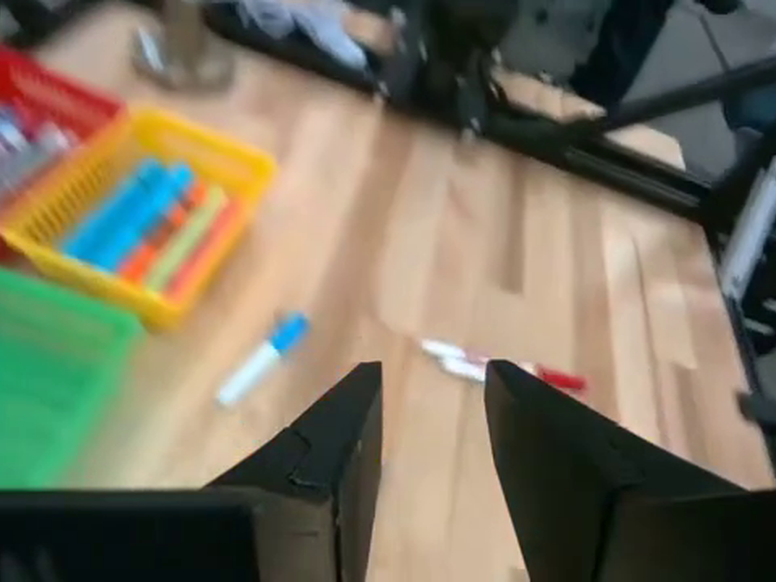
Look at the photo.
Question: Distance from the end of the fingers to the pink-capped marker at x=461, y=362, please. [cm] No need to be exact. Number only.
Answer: 29

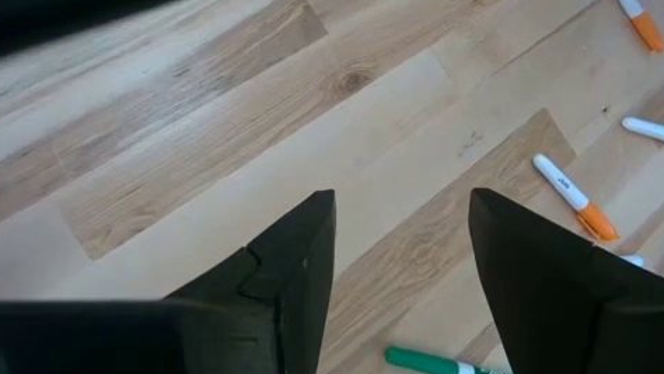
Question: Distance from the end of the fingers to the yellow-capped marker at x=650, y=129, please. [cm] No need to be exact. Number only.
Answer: 34

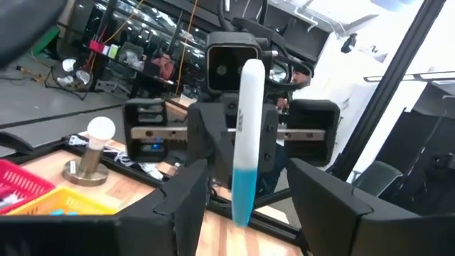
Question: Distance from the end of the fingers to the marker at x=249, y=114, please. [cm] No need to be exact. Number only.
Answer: 3

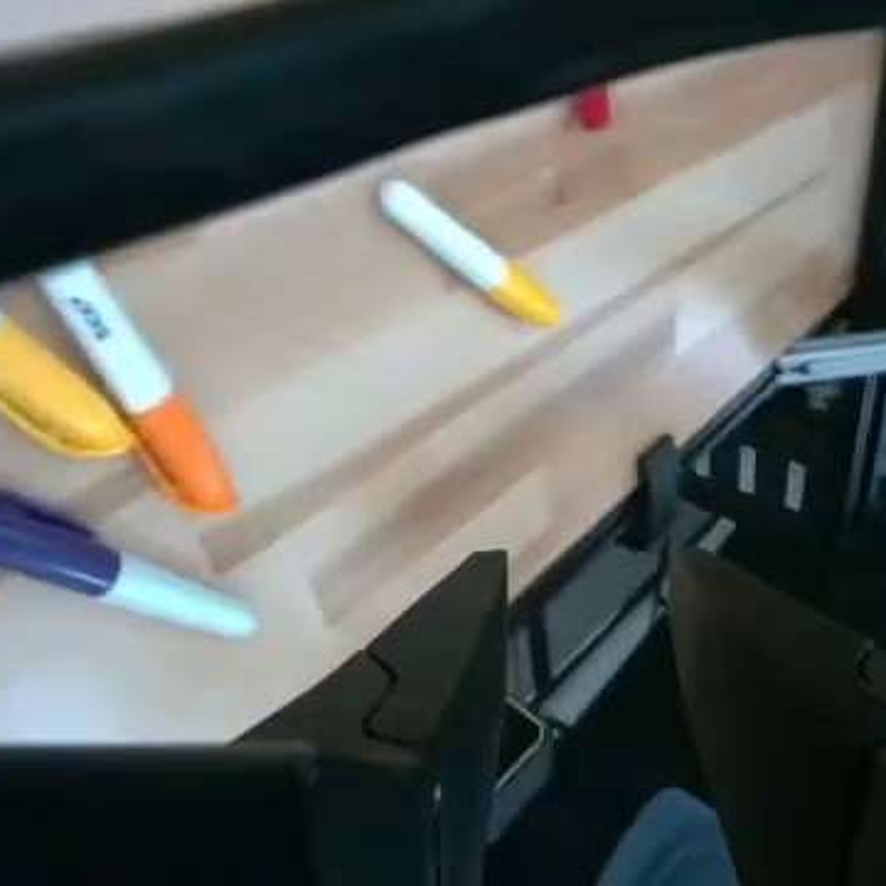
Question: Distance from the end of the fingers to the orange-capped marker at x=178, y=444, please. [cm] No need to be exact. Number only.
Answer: 12

